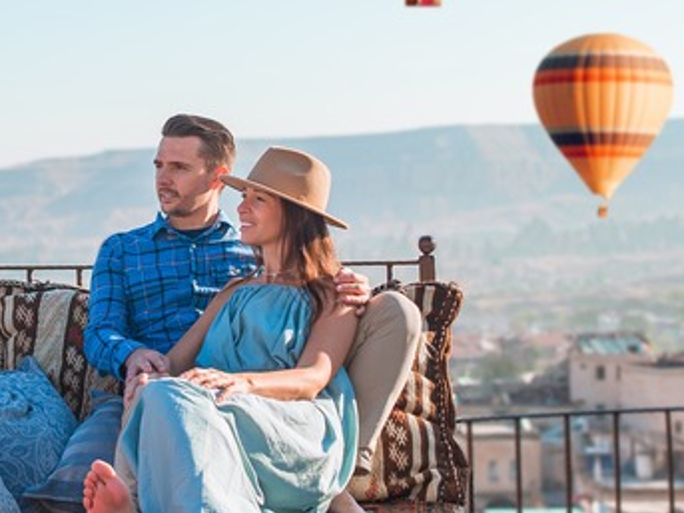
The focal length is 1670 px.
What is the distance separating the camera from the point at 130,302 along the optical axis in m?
4.26

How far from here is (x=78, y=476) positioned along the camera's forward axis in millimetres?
3709

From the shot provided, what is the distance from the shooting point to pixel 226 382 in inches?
139

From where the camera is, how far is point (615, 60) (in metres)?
18.9

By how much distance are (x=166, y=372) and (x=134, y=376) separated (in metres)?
0.10

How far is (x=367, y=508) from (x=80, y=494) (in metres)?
0.72

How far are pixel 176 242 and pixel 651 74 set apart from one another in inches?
611

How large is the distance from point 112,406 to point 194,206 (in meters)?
0.59

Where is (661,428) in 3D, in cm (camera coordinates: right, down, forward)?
(1250, 672, 6697)

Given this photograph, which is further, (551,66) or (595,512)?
(595,512)

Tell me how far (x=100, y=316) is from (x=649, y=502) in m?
54.2

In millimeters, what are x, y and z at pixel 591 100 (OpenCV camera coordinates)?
(2774, -1738, 18789)

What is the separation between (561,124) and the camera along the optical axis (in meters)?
19.2

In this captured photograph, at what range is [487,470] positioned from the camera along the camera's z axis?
5928cm

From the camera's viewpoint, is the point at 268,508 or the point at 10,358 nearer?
the point at 268,508

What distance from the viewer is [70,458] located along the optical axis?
3.75 meters

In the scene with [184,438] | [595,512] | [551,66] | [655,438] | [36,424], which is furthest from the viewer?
[655,438]

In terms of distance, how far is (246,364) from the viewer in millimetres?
3837

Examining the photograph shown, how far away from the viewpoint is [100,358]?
4.05 m

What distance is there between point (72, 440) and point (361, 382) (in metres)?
0.68

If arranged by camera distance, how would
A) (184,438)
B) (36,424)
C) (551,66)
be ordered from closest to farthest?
(184,438) < (36,424) < (551,66)

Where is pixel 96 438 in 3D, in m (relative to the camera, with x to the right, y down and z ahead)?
(-0.56, 0.42, 3.82)

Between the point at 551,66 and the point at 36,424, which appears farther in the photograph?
the point at 551,66
